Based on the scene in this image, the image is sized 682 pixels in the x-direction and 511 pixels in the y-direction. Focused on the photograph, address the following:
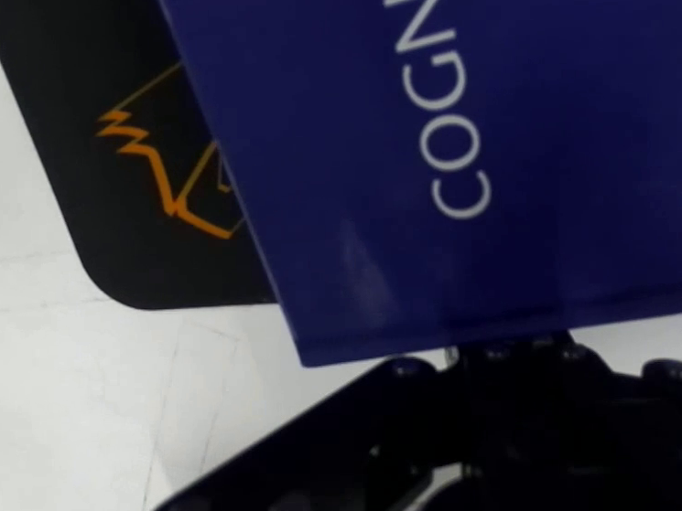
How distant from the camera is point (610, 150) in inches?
4.10

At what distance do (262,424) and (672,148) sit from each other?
155 mm

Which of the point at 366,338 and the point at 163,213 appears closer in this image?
the point at 366,338

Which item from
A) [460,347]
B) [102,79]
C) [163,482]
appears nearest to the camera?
[460,347]

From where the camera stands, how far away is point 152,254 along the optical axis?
7.31 inches

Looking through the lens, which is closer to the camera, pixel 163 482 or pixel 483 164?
pixel 483 164

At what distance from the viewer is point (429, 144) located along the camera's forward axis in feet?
0.364

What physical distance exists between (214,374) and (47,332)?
5.8cm

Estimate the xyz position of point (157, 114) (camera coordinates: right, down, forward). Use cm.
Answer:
(-4.7, -3.7, 16.4)

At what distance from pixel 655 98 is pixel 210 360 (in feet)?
0.496

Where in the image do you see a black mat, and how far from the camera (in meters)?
(55, 109), 0.171 meters

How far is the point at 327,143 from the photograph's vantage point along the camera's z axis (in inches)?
4.53

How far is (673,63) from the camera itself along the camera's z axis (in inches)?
3.79

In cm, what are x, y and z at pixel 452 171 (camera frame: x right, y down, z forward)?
(2.0, -1.5, 11.2)

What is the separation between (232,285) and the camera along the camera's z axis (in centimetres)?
18.4

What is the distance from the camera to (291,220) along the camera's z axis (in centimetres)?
12.4

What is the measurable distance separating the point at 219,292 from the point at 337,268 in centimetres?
7.0

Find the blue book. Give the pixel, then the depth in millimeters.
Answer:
[586, 128], 104 millimeters

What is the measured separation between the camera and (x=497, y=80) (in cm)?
10.4
